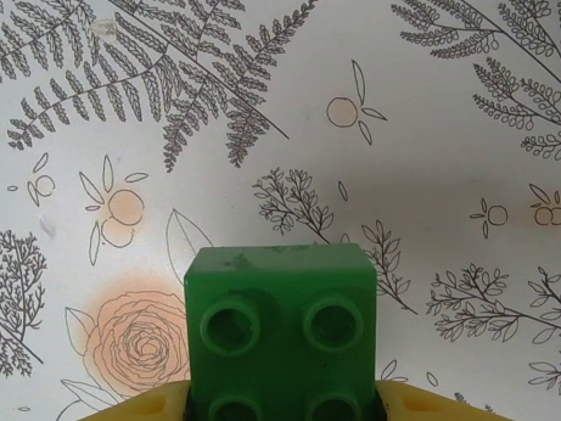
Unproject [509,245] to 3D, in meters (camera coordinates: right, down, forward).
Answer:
(0.065, 0.010, 0.134)

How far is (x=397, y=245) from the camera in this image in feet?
0.445

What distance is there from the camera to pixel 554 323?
13.7 centimetres

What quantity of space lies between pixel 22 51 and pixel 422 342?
141 millimetres

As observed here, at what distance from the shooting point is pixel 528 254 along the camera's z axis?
134 millimetres

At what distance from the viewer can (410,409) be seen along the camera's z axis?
7.7 centimetres

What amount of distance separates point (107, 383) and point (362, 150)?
10.6 centimetres

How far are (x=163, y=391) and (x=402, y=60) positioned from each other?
0.100 m

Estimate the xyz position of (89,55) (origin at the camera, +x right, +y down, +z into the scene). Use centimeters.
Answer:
(-5.2, -4.2, 13.0)

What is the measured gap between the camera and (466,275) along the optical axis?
13.6 centimetres

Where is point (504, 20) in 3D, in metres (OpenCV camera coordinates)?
(0.058, -0.050, 0.124)

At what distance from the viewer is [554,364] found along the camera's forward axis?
140 mm

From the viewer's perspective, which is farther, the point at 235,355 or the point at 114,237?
the point at 114,237

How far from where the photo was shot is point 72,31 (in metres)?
0.129

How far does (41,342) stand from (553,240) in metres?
0.155

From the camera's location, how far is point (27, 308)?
0.144 metres

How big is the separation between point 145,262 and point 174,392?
0.062 m

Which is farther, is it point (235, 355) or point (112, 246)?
point (112, 246)

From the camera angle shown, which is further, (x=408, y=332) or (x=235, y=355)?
(x=408, y=332)

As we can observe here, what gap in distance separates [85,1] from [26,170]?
5.0cm

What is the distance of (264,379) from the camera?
0.080m
